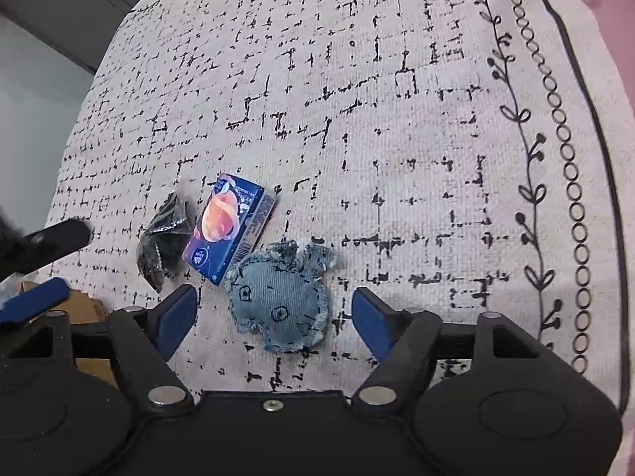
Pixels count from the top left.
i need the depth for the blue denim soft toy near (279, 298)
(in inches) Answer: It's 7.1 in away.
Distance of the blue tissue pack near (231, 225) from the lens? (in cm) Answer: Around 22.3 cm.
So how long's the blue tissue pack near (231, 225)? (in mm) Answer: It's about 67 mm long.
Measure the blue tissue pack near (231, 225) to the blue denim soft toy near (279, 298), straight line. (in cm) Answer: Best guess: 6.2 cm.
